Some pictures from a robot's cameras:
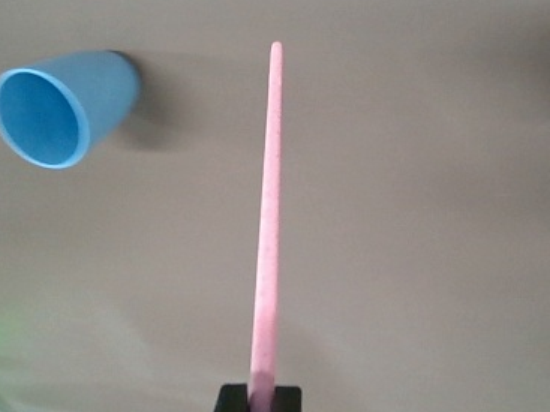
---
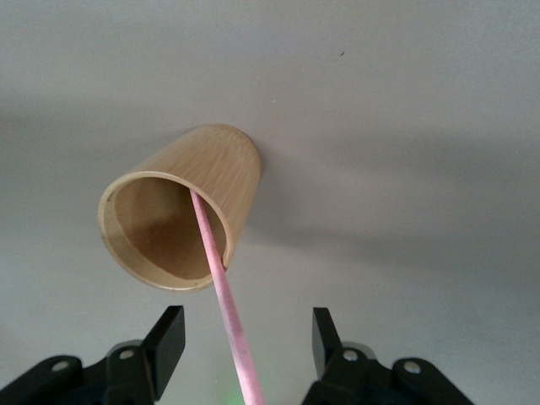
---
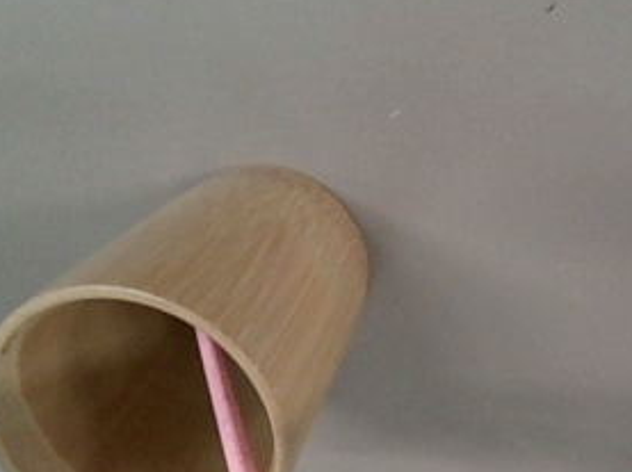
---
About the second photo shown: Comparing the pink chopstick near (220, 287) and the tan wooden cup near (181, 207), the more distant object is the tan wooden cup.
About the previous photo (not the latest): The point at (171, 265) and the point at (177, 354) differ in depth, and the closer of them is the point at (177, 354).
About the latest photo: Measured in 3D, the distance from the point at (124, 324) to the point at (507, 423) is 15.6 centimetres.
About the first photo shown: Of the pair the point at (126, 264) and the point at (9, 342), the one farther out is the point at (9, 342).
